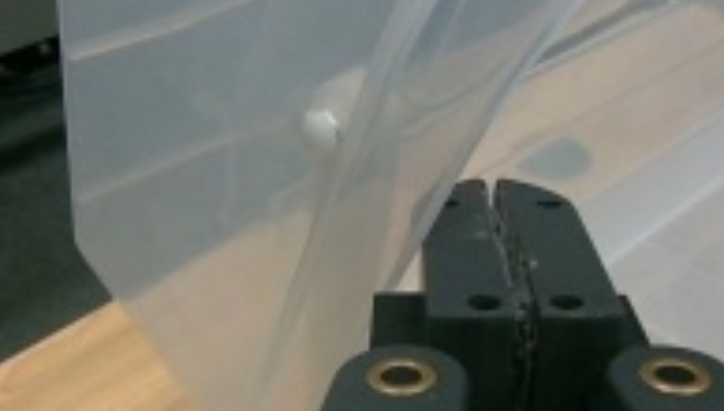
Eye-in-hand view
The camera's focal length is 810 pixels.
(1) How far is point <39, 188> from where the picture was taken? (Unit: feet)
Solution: 6 ft.
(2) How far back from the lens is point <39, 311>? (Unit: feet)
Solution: 5 ft.
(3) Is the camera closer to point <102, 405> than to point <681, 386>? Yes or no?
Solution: No.
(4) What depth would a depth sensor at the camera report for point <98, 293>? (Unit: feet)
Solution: 5 ft.
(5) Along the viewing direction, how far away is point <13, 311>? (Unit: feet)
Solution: 5 ft.
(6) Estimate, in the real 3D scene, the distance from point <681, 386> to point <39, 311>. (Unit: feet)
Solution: 5 ft.
